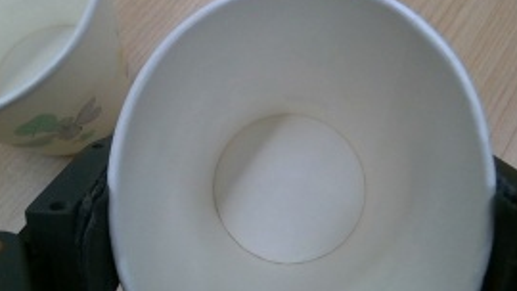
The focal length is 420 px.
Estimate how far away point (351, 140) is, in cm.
13.3
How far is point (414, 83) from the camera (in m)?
0.088
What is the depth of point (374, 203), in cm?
12.3
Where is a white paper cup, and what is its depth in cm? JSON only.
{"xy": [301, 171], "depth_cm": 14.1}
